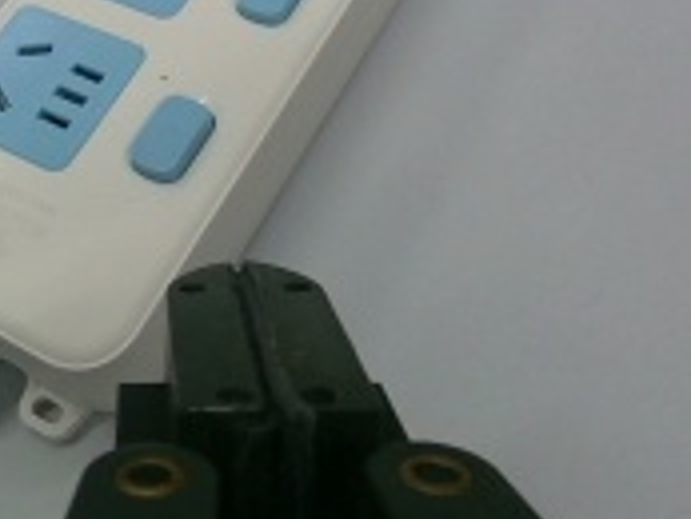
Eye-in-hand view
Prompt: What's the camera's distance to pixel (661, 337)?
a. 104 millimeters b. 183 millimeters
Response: b. 183 millimeters

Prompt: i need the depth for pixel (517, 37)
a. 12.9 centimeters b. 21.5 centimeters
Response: b. 21.5 centimeters

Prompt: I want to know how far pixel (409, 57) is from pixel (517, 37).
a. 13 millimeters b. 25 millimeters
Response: b. 25 millimeters

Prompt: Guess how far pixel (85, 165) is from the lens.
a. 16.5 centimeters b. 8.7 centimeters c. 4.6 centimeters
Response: a. 16.5 centimeters

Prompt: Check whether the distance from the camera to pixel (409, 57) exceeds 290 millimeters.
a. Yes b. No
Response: b. No

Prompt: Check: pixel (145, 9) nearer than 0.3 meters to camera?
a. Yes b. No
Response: a. Yes

